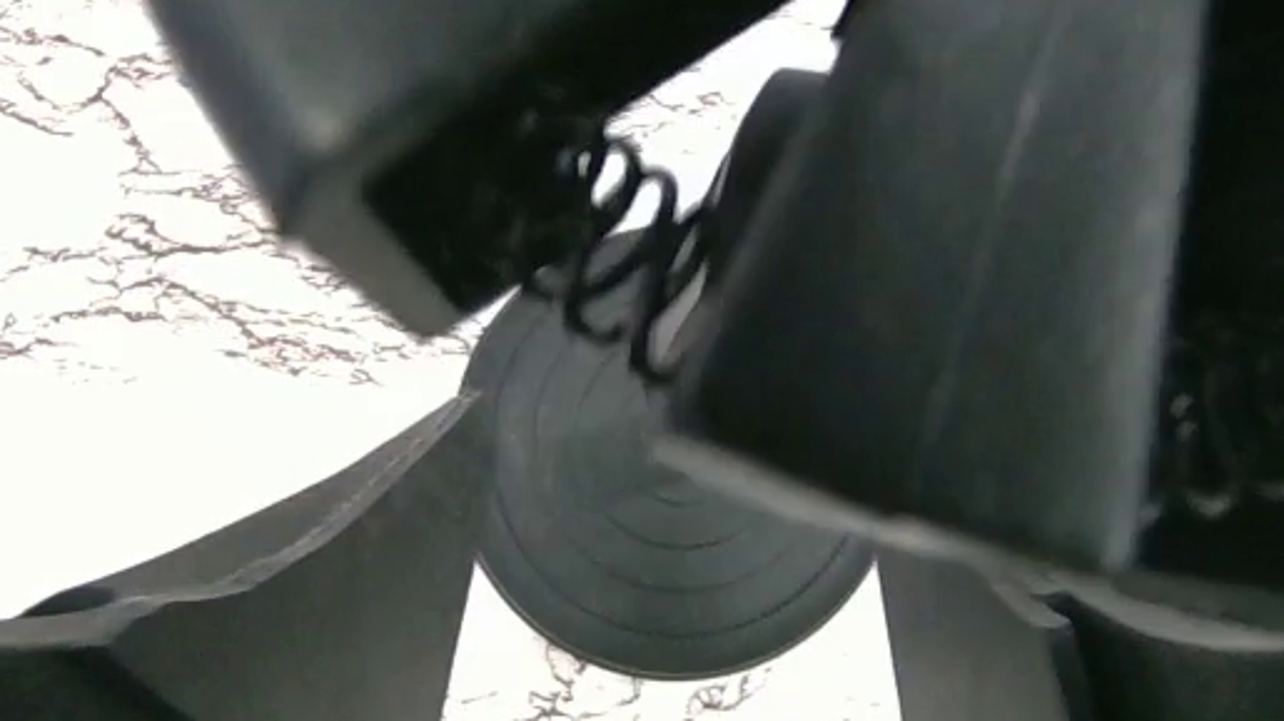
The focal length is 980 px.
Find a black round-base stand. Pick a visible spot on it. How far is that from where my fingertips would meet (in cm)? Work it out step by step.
Where the fingertips would meet: at (685, 427), depth ≈ 14.9 cm
Black round-base stand: at (646, 572), depth ≈ 22.1 cm
Ahead = object depth - fingertip depth = 22.1 - 14.9 = 7.2 cm
Right of the fingertips ≈ -1.2 cm
Down from the fingertips ≈ 4.2 cm
Distance = √(ahead² + right² + down²) = √(7.2² + (-1.2)² + 4.2²) = 8.4 cm
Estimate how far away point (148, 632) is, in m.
0.066
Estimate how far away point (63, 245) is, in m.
0.240
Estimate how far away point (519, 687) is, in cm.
22.8
